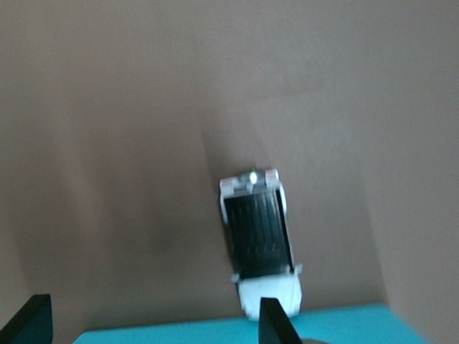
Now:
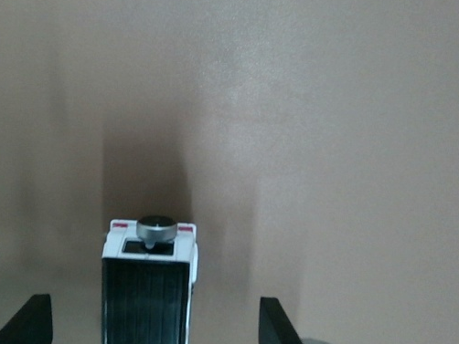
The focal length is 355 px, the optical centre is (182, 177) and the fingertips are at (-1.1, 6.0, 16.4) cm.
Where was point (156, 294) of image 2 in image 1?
[263, 214]
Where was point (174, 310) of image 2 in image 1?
[277, 223]
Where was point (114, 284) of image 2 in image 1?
[234, 215]
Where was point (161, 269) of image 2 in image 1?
[261, 197]
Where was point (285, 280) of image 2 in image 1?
[354, 196]
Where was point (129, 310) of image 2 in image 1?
[247, 230]
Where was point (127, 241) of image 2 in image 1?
[235, 187]
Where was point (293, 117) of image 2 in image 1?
[326, 81]
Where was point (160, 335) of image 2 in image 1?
[271, 241]
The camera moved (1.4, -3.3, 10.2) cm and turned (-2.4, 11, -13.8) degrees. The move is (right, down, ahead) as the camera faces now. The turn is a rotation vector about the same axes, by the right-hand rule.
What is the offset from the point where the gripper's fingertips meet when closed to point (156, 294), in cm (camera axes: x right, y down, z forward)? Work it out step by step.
In image 1: (263, 214)
Lens distortion: small
Corrected for the turn = (263, 214) rotated by (2.4, -11, 13.8) degrees = (185, 208)
Disparity in y = 208 - 294 = -86 px
Pixels from centre = 208 - 177 = 31 px
Depth = (focal length * move down - pixels from centre * move ahead) / disparity = (355 * (-3.3) - 31 * 10.2) / (-86) = (-1171.5 - 316.2) / (-86) = -1487.7 / (-86) = 17.3 cm
Right of the camera = (x - centre x) * depth / focal length = (156 - 182) * 17.3 / 355 = -1.3 cm
Down from the camera = (y - centre y) * depth / focal length = (294 - 177) * 17.3 / 355 = 5.7 cm
Offset = (right, down, depth) - fingertips = (-1.3, 5.7, 17.3) - (-1.1, 6.0, 16.4) = (-0.2, -0.3, 0.9) cm
Would the fingertips close on that exact spot? maybe
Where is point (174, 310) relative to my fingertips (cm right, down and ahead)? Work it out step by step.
In image 1: (277, 223)
Lens distortion: small
Corrected for the turn = (277, 223) rotated by (2.4, -11, 13.8) degrees = (196, 220)
Disparity in y = 220 - 310 = -90 px
Pixels from centre = 220 - 177 = 43 px
Depth = (focal length * move down - pixels from centre * move ahead) / disparity = (355 * (-3.3) - 43 * 10.2) / (-90) = (-1171.5 - 438.6) / (-90) = -1610.1 / (-90) = 17.9 cm
Right of the camera = (x - centre x) * depth / focal length = (174 - 182) * 17.9 / 355 = -0.4 cm
Down from the camera = (y - centre y) * depth / focal length = (310 - 177) * 17.9 / 355 = 6.7 cm
Offset = (right, down, depth) - fingertips = (-0.4, 6.7, 17.9) - (-1.1, 6.0, 16.4) = (0.7, 0.7, 1.5) cm
Would the fingertips close on that exact spot? maybe
